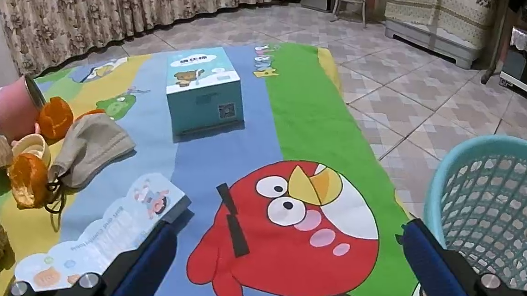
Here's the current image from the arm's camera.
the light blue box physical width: 2.7 in
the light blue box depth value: 9.8 in
